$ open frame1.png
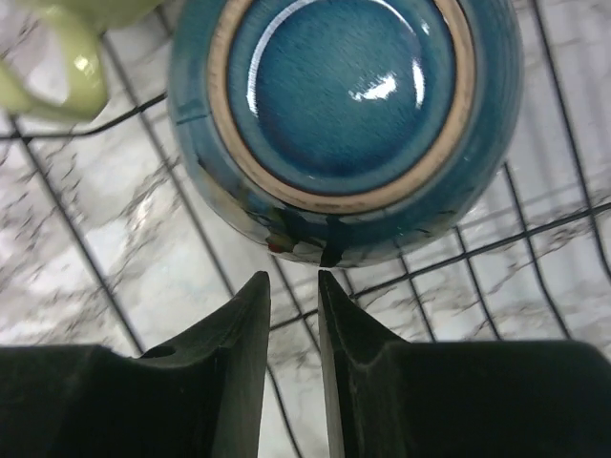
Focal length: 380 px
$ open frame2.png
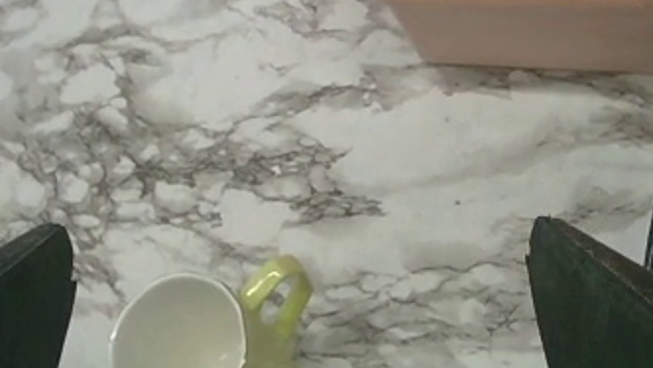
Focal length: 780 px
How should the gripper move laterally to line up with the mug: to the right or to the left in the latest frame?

left

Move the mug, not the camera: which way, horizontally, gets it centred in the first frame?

right

